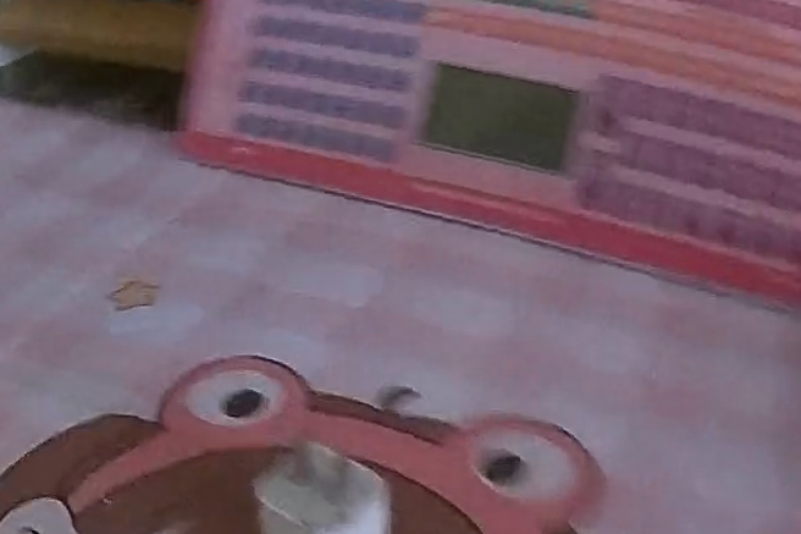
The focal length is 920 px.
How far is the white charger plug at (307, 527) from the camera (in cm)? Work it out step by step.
Physical span: about 3.3 cm
Endpoints: (259, 527), (390, 527)
Span in the image = 390 - 259 = 131 px
Depth = focal length * physical span / span in the image = 920 * 3.3 / 131 = 23.2 cm
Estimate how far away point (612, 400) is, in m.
0.305
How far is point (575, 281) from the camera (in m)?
0.362
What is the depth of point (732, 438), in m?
0.292
